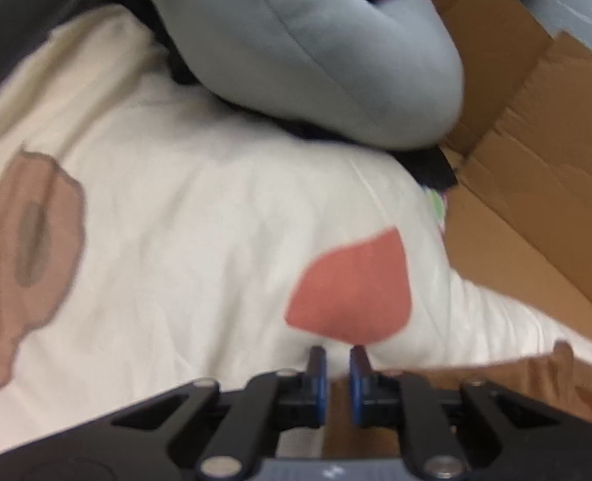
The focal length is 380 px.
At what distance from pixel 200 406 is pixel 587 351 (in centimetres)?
34.1

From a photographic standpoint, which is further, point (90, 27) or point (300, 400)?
point (90, 27)

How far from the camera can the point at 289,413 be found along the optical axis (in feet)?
0.294

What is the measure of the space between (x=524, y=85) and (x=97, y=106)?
361 millimetres

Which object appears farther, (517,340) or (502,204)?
(502,204)

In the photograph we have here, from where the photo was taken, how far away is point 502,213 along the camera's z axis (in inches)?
14.97

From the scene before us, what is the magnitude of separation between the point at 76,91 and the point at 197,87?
0.241 feet

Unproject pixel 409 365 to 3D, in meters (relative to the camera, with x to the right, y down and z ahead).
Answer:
(0.056, 0.063, 0.175)

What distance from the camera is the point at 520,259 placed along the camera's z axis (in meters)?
0.347

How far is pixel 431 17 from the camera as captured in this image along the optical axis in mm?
236

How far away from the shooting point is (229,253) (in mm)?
150

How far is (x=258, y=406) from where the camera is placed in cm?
8.0

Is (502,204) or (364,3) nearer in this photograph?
(364,3)

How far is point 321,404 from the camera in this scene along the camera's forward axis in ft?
0.305

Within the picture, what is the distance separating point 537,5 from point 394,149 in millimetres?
250

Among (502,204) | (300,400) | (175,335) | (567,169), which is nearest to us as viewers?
(300,400)

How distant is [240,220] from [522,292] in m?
0.298

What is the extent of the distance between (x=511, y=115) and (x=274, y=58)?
0.291 m

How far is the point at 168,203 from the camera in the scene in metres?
0.152

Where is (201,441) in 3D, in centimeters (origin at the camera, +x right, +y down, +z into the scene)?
(-2.3, 4.6, 7.7)

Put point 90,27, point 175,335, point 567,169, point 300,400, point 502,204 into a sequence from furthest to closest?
point 502,204
point 567,169
point 90,27
point 175,335
point 300,400

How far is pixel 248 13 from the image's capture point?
136 millimetres

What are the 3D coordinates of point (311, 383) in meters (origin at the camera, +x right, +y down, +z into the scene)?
(0.004, 0.040, 0.099)
